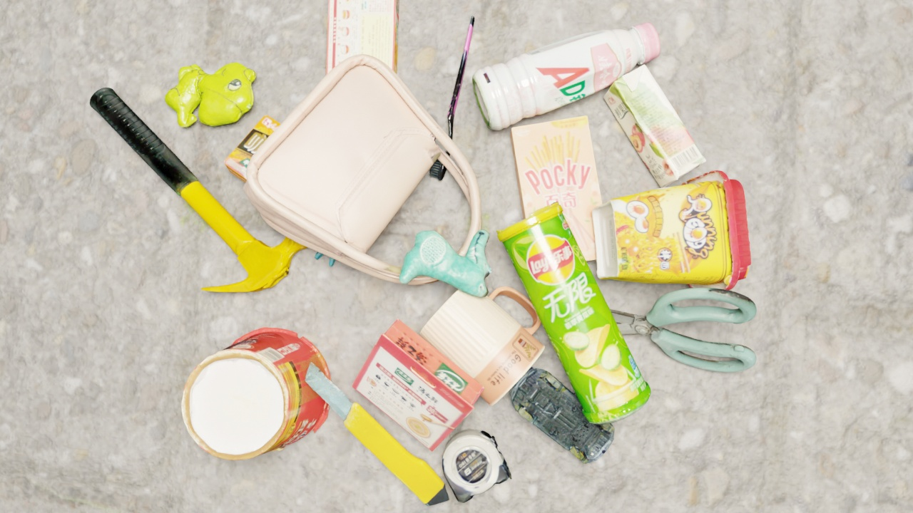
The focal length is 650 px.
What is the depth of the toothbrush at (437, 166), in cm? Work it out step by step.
Opposite edges: (475, 19), (432, 177)
True span across the line of sight ≈ 18.3 cm
Apparent span = √((475 - 432)² + (177 - 19)²) = 164 px
Distance from the camera = focal length · true span / apparent span = 650 · 18.3 / 164 = 72.5 cm
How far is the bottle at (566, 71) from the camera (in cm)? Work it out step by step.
Opposite edges: (478, 104), (660, 42)
True span across the line of sight ≈ 20.5 cm
Apparent span = √((660 - 478)² + (104 - 42)²) = 192 px
Distance from the camera = focal length · true span / apparent span = 650 · 20.5 / 192 = 69.4 cm
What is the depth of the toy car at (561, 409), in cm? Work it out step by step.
Opposite edges: (519, 381), (606, 451)
True span across the line of sight ≈ 11.9 cm
Apparent span = √((606 - 519)² + (451 - 381)²) = 112 px
Distance from the camera = focal length · true span / apparent span = 650 · 11.9 / 112 = 69.1 cm
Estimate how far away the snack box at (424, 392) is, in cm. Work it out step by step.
Opposite edges: (373, 348), (463, 420)
True span across the line of sight ≈ 11.8 cm
Apparent span = √((463 - 373)² + (420 - 348)²) = 115 px
Distance from the camera = focal length · true span / apparent span = 650 · 11.8 / 115 = 66.7 cm
